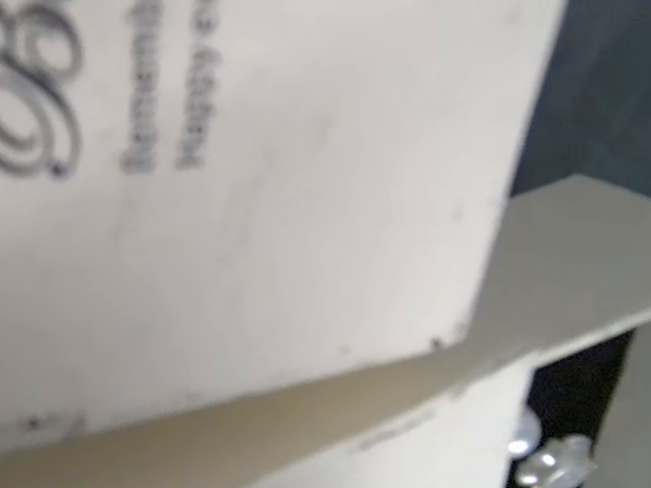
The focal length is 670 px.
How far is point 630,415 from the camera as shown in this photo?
5.21 inches

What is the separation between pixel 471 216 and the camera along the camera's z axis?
66mm

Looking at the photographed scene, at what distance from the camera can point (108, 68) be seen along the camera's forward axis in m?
0.044

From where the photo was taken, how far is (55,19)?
0.041 meters

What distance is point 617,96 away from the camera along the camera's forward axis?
5.38 inches

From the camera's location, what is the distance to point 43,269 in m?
0.044

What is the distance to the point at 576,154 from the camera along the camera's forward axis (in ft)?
0.446

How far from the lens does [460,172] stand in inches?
2.51

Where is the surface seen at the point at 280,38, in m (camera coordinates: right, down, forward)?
(-0.004, -0.013, 0.050)

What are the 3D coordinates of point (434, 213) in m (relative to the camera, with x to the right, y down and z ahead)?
(0.008, -0.002, 0.063)

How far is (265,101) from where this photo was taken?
5.1cm

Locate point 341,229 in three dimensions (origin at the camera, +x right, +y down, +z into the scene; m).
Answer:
(0.001, -0.001, 0.058)
